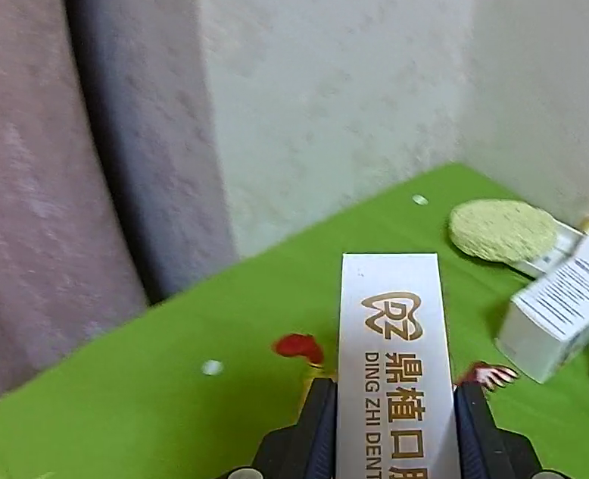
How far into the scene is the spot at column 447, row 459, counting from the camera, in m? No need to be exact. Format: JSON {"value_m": 0.10}
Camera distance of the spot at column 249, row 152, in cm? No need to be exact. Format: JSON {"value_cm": 29}
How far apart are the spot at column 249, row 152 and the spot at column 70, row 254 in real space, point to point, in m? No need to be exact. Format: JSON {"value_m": 0.27}
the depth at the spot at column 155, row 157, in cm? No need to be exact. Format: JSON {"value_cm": 42}
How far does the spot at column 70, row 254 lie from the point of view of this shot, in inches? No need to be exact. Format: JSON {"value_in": 18}
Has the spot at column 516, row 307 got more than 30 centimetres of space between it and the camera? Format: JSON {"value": false}
